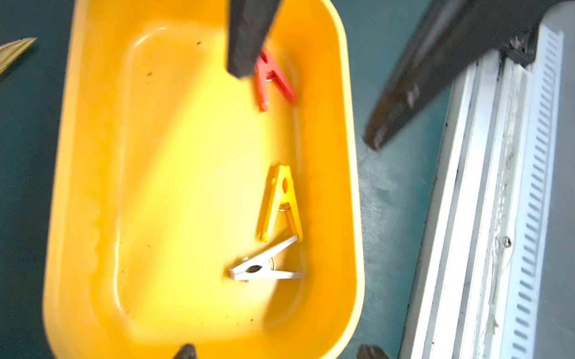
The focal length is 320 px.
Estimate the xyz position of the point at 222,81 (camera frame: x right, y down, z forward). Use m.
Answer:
(-0.052, -0.073, 0.253)

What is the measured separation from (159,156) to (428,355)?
0.265m

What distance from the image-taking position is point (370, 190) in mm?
281

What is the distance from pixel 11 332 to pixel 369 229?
253 millimetres

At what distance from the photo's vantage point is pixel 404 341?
0.261m

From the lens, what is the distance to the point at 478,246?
0.306 m

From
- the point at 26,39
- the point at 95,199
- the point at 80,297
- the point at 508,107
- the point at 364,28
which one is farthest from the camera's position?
the point at 508,107

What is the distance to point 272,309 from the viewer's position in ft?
0.746

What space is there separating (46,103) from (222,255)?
15.3cm

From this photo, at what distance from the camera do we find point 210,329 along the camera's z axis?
21.1cm

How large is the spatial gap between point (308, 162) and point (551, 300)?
11.51 inches

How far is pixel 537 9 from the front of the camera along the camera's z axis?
0.214 feet

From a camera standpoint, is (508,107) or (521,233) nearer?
(521,233)

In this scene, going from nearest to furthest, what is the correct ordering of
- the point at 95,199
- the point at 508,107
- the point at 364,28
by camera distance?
the point at 95,199
the point at 364,28
the point at 508,107

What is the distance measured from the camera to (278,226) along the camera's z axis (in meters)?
0.243

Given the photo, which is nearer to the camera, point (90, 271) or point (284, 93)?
point (90, 271)

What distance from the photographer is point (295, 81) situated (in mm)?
271

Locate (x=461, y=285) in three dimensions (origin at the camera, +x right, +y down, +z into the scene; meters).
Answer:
(0.161, 0.091, 0.291)

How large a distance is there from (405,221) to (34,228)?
0.282m

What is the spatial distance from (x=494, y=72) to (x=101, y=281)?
0.426 m

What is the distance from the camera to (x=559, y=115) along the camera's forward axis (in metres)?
0.383

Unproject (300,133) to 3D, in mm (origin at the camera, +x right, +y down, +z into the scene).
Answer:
(11, -36, 264)
